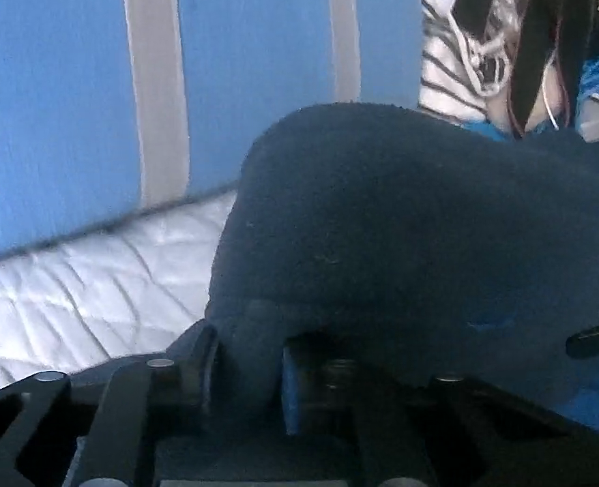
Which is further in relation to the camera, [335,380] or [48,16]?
[48,16]

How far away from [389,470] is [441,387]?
3.1 centimetres

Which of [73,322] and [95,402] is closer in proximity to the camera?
[95,402]

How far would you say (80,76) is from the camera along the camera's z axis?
31.0 cm

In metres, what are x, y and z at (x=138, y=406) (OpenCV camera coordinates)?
(-0.027, 0.028, 0.081)

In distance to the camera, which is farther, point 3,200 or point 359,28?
point 359,28

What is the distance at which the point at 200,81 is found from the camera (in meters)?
0.379

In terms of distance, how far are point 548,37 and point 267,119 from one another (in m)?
0.439

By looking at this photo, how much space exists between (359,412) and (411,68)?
0.590 meters

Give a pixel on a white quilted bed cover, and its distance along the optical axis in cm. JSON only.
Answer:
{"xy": [35, 287], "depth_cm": 31.4}

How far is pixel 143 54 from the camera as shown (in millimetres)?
338

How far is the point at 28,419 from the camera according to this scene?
0.072 meters

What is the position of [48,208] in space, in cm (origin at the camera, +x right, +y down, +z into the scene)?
(-17.7, -2.4, 32.9)

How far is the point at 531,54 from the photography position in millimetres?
600

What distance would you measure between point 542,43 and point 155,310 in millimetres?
598

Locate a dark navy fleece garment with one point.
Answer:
(410, 239)

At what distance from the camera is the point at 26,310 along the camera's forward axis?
297 millimetres

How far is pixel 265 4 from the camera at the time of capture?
1.333ft

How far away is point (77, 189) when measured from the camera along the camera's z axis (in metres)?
0.338
